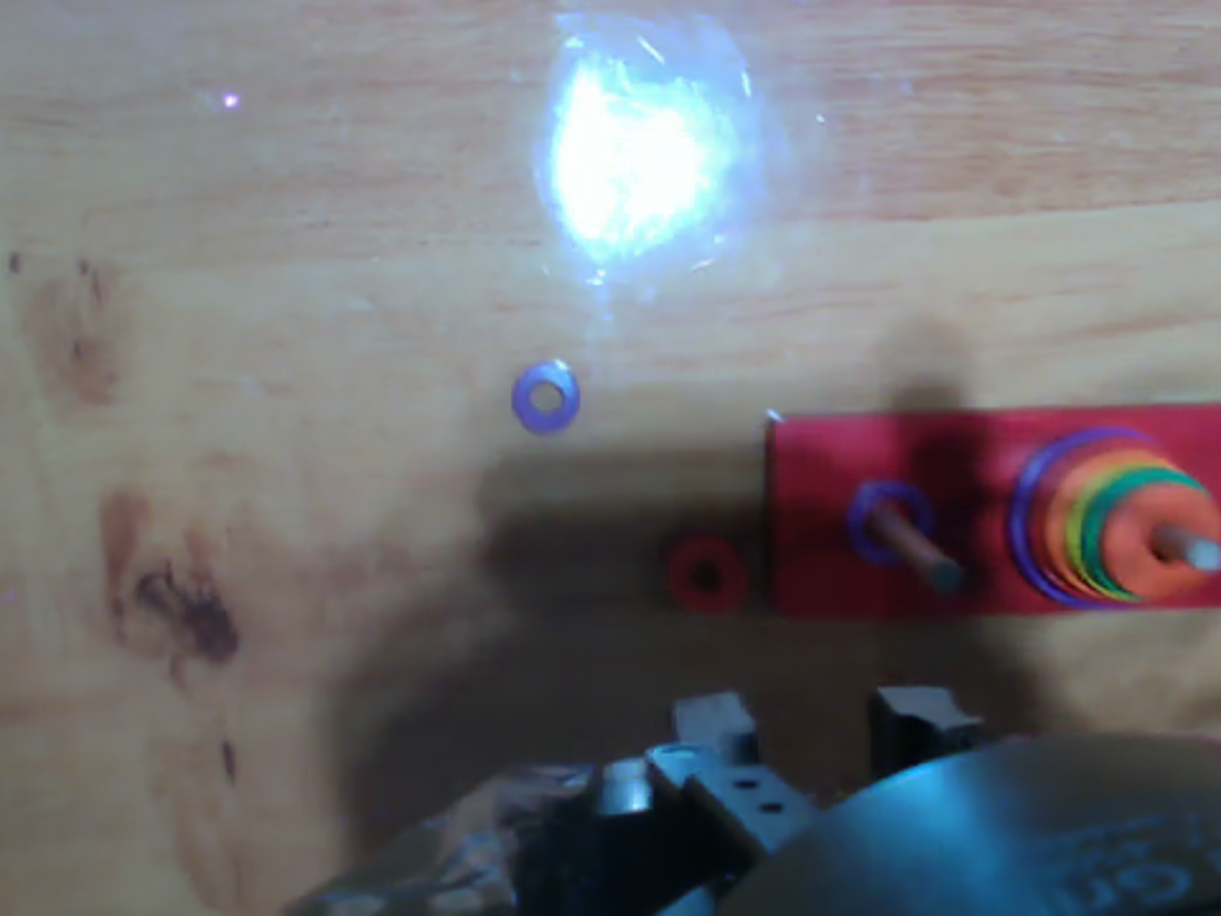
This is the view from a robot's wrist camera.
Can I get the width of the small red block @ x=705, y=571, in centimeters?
around 2.3 cm
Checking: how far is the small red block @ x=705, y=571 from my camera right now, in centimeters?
around 33.9 cm
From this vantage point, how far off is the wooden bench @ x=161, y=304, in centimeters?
around 32.4 cm
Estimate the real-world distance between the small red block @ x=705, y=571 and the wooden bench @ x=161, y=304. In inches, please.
around 6.8 in
